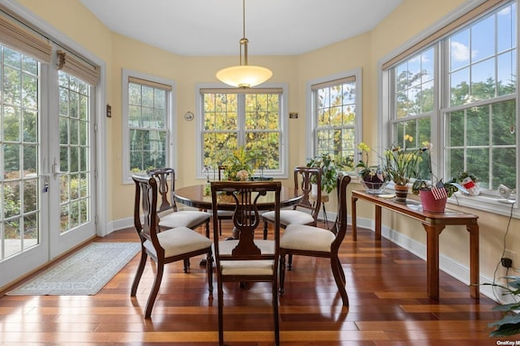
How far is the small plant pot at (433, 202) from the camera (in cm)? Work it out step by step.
Opposite edges: (420, 198), (447, 198)
Real span ≈ 22.2 cm
Span in the image = 447 − 420 = 27 px
Focal length ≈ 280 px
Depth = focal length × real span ÷ span in the image = 280 × 22.2 ÷ 27 = 230.2 cm
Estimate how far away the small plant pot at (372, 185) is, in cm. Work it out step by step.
Opposite edges: (362, 184), (386, 184)
Real span ≈ 28.1 cm
Span in the image = 386 − 362 = 24 px
Depth = focal length × real span ÷ span in the image = 280 × 28.1 ÷ 24 = 327.8 cm
